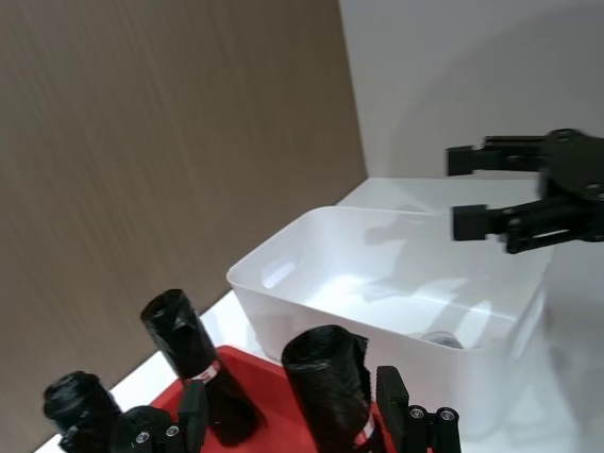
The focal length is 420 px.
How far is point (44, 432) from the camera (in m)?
0.48
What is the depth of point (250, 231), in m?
0.69
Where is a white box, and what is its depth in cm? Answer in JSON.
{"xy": [386, 275], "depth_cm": 56.3}
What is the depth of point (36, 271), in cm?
45.5
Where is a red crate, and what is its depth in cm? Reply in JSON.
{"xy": [280, 449], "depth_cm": 38.9}
